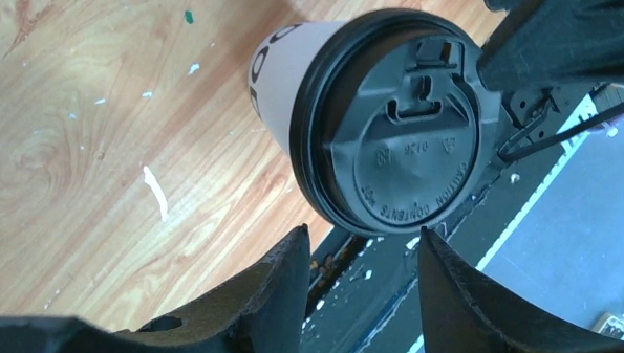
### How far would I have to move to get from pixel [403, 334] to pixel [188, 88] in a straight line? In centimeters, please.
I get 27.1 centimeters.

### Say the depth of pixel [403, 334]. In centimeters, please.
The depth is 38.5 centimeters.

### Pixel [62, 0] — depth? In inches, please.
Looks like 8.4 inches.

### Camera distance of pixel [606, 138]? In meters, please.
Close to 0.409 meters.

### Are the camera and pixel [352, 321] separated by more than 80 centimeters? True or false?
false

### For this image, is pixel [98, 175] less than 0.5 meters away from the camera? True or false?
true

